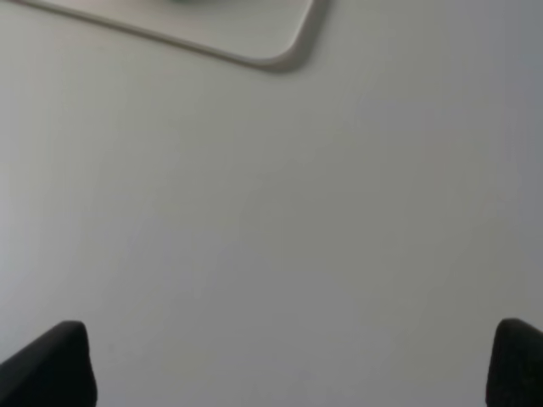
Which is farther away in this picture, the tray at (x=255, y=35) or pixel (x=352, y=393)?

The tray at (x=255, y=35)

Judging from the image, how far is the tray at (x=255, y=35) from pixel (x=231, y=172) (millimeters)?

149 mm

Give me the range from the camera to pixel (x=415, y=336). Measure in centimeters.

37 cm

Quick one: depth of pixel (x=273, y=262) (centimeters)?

39 cm

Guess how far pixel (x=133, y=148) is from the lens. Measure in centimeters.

43 cm

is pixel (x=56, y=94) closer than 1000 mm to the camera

Yep

